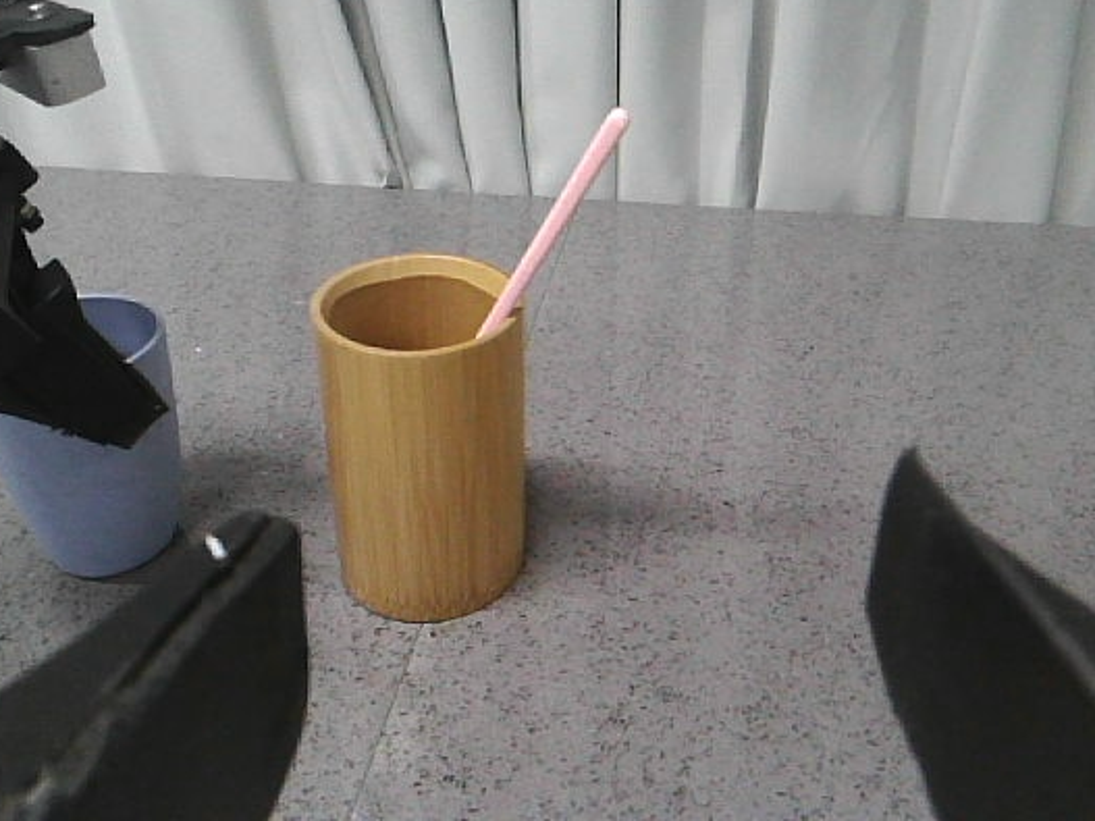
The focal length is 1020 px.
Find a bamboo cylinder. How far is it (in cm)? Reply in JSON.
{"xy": [422, 395], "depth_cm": 36.7}
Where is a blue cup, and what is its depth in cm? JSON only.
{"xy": [98, 504], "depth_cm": 41.6}
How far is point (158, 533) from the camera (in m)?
0.45
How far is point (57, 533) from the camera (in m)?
0.42
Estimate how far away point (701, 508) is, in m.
0.49
